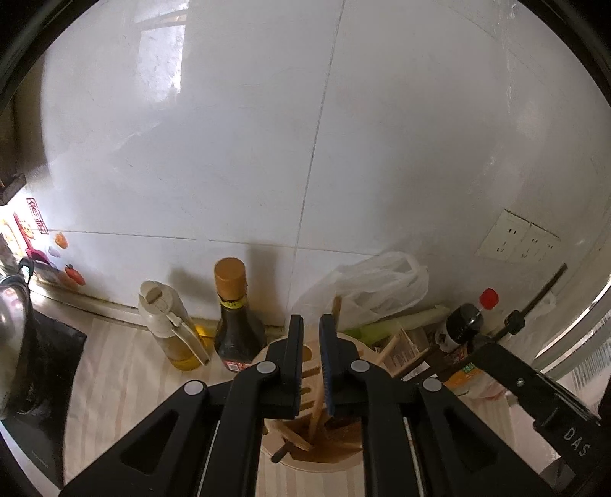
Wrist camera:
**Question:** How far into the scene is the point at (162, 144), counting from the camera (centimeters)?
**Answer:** Approx. 15.7 cm

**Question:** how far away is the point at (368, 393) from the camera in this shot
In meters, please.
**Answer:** Approx. 0.063 m

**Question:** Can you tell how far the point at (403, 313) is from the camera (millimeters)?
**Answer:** Approx. 350 mm

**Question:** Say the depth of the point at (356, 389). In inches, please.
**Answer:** Approx. 2.8 in

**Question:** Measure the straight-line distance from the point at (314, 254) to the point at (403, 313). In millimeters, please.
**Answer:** Approx. 201 mm

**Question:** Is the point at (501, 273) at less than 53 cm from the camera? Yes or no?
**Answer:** Yes

